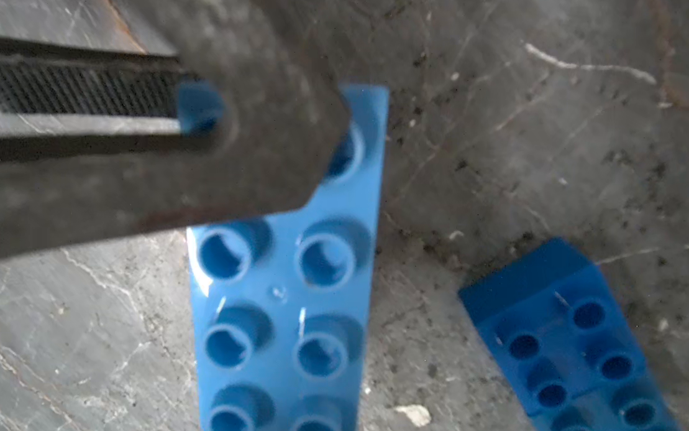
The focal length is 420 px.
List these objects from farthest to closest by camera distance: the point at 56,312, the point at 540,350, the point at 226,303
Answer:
1. the point at 56,312
2. the point at 540,350
3. the point at 226,303

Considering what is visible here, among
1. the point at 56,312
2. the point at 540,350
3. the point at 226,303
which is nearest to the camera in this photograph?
the point at 226,303

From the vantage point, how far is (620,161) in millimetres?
123

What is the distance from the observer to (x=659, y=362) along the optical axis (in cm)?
13.9

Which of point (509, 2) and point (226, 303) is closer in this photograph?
point (226, 303)

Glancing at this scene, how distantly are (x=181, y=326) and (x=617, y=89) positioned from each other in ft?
0.466

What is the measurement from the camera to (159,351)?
0.140 metres

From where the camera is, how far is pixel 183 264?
0.428 feet

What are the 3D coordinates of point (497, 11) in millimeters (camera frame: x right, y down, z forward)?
(36, -46, 112)

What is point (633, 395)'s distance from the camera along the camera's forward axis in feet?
0.387

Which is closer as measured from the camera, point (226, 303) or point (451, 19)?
point (226, 303)

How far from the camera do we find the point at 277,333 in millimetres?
71

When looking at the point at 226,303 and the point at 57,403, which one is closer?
the point at 226,303

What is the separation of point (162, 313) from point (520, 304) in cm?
11.1

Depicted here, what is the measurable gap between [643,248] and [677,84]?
4.0cm

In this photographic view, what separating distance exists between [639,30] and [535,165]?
1.40 inches

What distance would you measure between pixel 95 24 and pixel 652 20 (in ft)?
0.465

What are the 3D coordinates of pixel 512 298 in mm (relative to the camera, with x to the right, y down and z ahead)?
(43, 21, 116)

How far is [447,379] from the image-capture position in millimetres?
142

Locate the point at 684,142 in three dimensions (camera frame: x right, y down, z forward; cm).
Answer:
(8.5, -1.7, 12.1)

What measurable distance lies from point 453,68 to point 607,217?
58 millimetres

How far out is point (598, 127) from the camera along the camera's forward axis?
12.0 cm

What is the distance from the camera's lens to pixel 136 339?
139mm
